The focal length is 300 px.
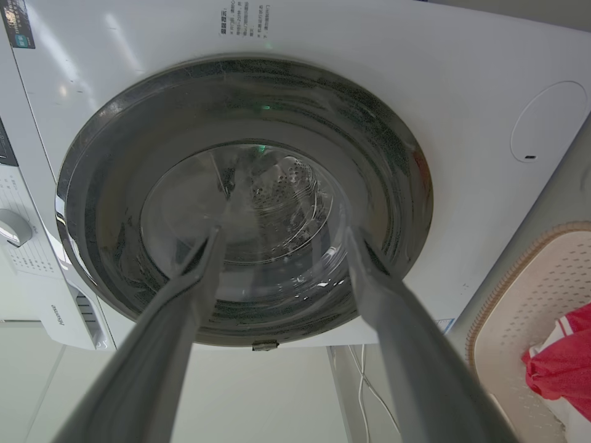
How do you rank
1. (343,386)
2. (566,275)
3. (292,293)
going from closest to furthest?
1. (566,275)
2. (292,293)
3. (343,386)

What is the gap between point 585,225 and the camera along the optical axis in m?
0.34

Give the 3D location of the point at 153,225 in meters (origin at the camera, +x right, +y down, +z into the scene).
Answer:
(-0.198, 0.005, 0.412)

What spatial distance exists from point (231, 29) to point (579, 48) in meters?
0.42

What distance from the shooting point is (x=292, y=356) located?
159.2cm

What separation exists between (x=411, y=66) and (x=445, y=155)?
0.14 m

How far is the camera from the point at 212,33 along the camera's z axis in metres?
0.30

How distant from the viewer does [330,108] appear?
316 mm

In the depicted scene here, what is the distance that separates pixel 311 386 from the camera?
149.9 centimetres

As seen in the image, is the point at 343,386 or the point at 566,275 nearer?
the point at 566,275

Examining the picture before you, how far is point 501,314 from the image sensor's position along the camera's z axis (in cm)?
44.0

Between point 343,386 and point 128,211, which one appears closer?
point 128,211

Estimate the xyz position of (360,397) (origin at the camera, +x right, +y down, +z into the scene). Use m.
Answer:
(0.258, 0.708, 1.234)

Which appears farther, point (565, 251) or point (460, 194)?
point (460, 194)

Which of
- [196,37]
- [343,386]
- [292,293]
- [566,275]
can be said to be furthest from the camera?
[343,386]

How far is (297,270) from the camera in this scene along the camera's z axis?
54.6 cm

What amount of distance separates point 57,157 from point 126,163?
11.8 centimetres

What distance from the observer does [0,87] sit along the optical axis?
0.32 m

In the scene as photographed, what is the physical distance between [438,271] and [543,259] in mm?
202

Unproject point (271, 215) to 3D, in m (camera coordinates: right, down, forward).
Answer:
(-0.039, -0.010, 0.483)

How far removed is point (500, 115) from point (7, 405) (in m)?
2.03

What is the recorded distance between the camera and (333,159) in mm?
369

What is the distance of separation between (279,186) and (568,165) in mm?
441
